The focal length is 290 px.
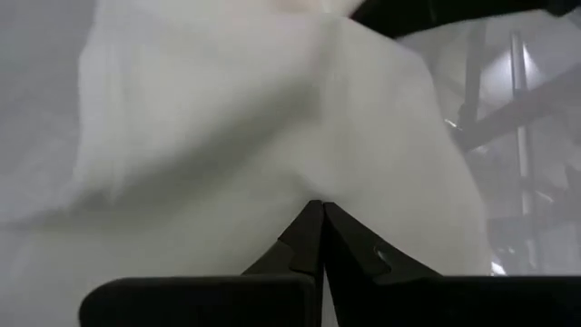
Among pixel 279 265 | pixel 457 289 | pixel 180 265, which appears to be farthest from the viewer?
pixel 180 265

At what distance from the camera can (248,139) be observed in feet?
0.402

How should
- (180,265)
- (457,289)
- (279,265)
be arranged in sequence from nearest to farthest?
(457,289) → (279,265) → (180,265)

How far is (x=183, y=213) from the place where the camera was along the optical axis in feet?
0.370

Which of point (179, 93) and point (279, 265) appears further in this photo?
point (179, 93)

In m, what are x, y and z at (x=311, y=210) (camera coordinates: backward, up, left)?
(-0.098, -0.014, -0.006)

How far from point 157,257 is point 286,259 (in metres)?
0.066

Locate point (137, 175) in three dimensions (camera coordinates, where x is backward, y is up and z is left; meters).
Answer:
(-0.109, -0.003, 0.058)

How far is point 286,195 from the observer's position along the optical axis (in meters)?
0.120

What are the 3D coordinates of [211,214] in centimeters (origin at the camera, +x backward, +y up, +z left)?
(-11.4, -1.9, 3.2)

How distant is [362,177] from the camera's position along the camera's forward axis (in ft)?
0.425

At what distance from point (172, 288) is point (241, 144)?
90 millimetres

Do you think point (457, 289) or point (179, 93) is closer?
point (457, 289)

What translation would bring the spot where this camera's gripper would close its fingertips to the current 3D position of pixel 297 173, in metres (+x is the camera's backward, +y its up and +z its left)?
(-0.014, 0.016, 0.008)

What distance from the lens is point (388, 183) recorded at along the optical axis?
5.24 inches

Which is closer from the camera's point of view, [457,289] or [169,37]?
[457,289]

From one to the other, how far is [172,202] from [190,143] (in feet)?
0.078

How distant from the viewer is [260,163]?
123 mm

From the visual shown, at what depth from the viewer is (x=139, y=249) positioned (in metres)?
0.108

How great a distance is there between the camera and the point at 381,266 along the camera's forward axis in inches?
2.41

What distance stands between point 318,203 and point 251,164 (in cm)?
3.4

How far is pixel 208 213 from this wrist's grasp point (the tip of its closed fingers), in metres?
0.043

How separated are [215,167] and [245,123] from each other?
0.86 inches

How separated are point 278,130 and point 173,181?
0.047 metres

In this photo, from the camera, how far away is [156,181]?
0.111 metres
